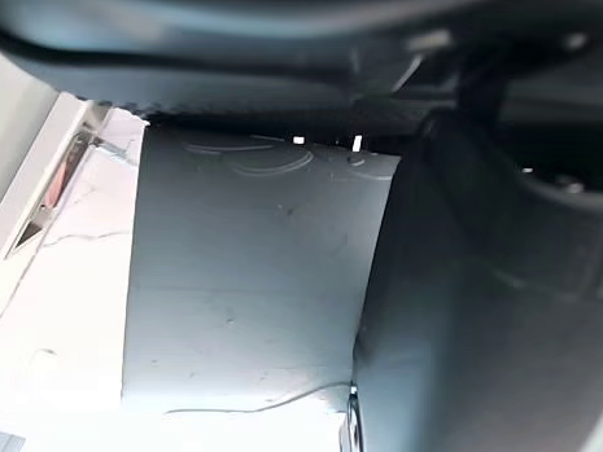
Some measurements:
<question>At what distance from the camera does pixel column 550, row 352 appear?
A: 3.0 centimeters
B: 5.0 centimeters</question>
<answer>B</answer>
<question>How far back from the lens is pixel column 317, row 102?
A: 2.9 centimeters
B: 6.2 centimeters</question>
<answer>B</answer>
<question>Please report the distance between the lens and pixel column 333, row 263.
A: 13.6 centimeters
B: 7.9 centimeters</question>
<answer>B</answer>
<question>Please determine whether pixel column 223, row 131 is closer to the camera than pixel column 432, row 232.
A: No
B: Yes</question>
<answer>A</answer>
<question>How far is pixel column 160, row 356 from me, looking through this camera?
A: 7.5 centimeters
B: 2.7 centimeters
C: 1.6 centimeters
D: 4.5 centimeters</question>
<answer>A</answer>
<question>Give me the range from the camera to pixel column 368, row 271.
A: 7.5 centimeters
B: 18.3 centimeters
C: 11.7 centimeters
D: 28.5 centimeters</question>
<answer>A</answer>
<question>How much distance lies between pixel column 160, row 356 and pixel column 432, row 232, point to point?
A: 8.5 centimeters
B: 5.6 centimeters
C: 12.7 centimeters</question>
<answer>B</answer>
